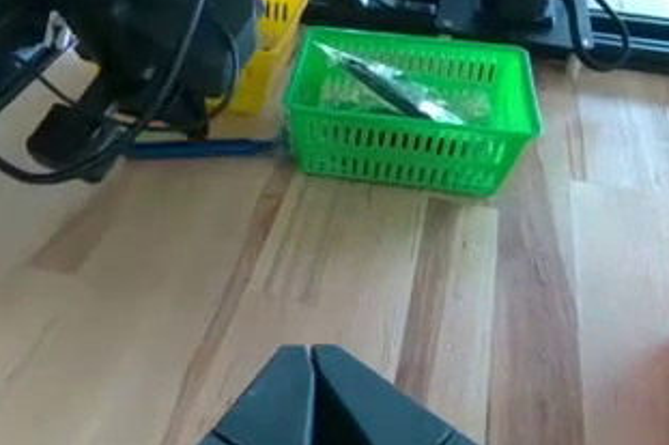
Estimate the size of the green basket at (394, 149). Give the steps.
Actual span: about 15.5 cm
Edges: (287, 96), (539, 126)
Apparent span = sqrt((539 - 287)^2 + (126 - 96)^2) = 254 px
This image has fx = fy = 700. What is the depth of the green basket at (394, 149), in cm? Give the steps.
Depth = focal length * actual span / apparent span = 700 * 15.5 / 254 = 42.7 cm
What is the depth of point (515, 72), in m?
0.476
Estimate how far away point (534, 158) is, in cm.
48.4
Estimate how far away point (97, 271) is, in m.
0.394
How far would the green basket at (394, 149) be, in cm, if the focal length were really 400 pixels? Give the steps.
Depth = focal length * actual span / apparent span = 400 * 15.5 / 254 = 24.4 cm
